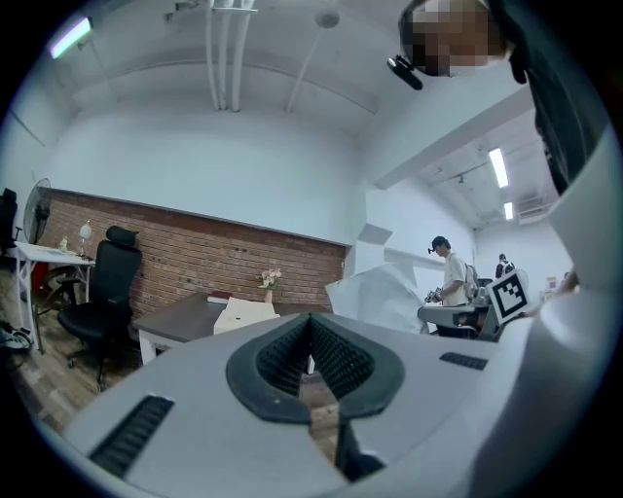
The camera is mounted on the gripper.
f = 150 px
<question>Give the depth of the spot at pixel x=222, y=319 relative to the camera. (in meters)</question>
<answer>0.573 meters</answer>
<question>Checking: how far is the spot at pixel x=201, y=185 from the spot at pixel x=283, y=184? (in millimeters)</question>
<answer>776 millimeters</answer>
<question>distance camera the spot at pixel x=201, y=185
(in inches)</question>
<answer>43.2 inches</answer>
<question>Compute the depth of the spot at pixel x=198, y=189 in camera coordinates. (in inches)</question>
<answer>42.5 inches</answer>
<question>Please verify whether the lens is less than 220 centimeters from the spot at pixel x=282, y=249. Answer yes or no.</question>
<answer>Yes</answer>
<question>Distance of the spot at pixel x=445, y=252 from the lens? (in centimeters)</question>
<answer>131.6 centimeters</answer>
